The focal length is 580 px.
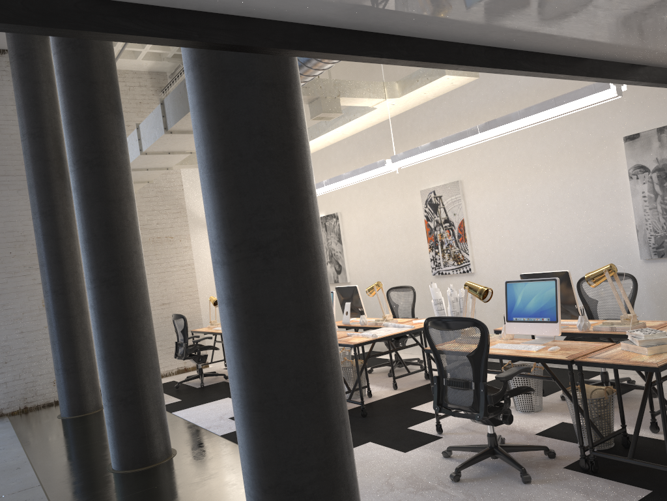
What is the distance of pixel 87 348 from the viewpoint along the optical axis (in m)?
7.79

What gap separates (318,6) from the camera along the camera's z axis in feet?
5.34

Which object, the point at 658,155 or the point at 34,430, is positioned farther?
the point at 34,430

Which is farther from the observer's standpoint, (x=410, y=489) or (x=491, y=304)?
(x=491, y=304)

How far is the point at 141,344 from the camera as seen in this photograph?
5.13 meters

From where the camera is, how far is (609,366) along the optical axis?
3463 millimetres

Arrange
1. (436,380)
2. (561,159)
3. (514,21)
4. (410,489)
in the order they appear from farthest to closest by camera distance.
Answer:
(561,159), (436,380), (410,489), (514,21)

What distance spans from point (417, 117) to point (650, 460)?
5341 millimetres

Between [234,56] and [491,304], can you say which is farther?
[491,304]

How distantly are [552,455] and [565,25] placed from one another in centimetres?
296

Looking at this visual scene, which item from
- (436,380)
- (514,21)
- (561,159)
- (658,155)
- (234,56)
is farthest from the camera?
(561,159)

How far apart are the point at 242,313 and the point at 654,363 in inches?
93.6

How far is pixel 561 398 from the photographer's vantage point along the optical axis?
17.2 ft

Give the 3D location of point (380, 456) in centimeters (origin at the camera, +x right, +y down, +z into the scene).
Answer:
(36, 153, 448)

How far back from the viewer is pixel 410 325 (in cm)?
613

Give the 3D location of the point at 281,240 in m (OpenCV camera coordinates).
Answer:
(-0.22, -0.08, 2.47)

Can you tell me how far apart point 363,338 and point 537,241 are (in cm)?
233

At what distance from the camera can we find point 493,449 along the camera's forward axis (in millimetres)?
3972

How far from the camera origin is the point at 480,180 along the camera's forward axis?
710 cm

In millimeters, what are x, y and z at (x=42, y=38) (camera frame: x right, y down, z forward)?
(-3919, -2962, 7765)

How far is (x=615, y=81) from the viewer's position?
266 cm

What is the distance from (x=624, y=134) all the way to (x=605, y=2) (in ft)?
13.6

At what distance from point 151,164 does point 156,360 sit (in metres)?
2.71
